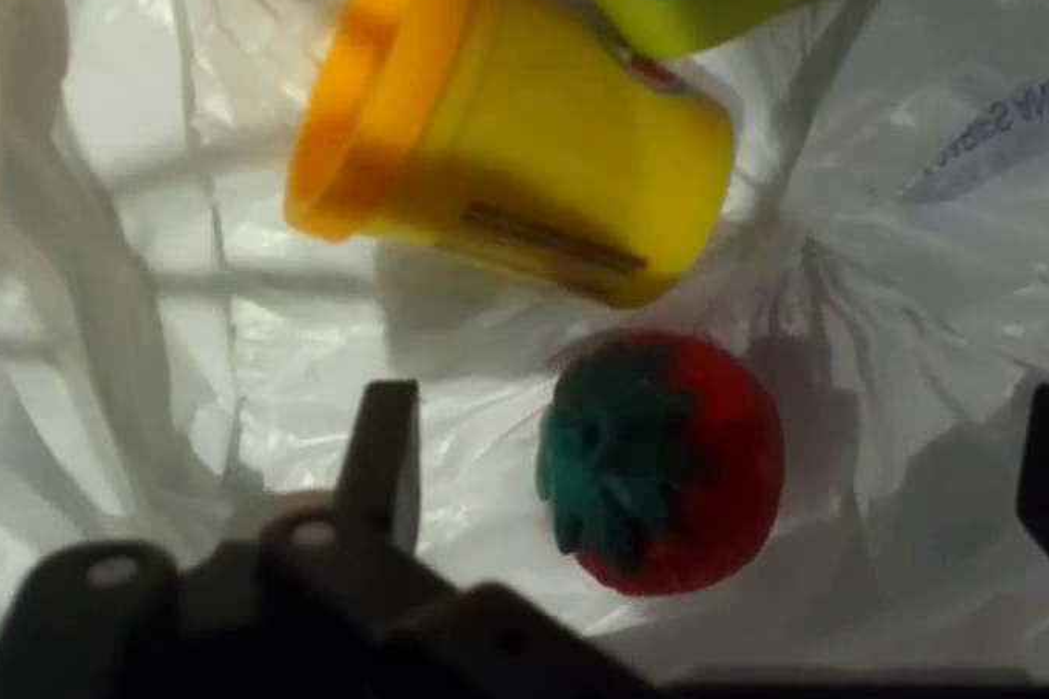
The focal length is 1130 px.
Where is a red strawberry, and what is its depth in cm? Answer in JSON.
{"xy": [663, 425], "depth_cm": 18.7}
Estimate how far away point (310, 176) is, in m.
0.17
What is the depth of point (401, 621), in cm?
9.4
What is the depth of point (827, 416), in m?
0.22
